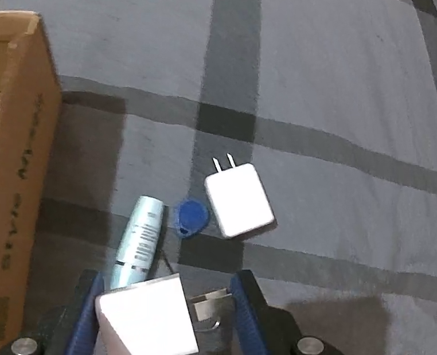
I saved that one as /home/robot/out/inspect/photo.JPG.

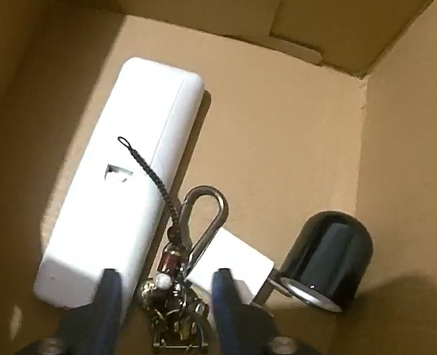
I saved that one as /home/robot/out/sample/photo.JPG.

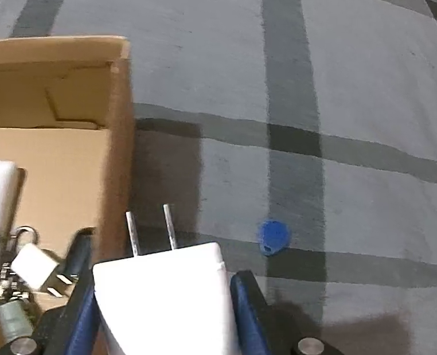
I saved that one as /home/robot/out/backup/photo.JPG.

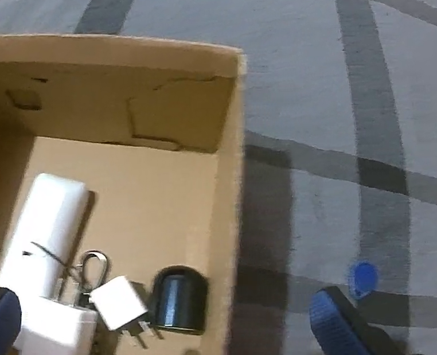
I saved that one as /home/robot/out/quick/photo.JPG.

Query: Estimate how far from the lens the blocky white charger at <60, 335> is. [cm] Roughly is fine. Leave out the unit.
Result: 18
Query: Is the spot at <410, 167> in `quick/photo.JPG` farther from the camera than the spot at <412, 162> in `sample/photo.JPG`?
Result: yep
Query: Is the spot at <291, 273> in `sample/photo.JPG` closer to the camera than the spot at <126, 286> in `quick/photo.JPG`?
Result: yep
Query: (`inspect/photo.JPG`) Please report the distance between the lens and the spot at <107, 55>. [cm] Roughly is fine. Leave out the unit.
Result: 31
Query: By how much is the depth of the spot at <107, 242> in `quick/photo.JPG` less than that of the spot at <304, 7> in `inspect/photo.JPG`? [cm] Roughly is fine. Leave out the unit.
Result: 13
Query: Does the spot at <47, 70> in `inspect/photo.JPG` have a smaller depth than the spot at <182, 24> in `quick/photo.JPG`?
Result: yep
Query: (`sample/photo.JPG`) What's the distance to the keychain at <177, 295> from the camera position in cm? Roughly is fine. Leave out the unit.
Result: 15
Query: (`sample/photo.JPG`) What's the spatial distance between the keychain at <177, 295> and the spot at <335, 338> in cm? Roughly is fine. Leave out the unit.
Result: 9
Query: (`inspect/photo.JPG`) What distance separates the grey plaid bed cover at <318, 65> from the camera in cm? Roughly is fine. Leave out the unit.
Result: 36
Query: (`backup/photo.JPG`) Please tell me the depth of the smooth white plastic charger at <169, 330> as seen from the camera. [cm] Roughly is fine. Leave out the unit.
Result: 10
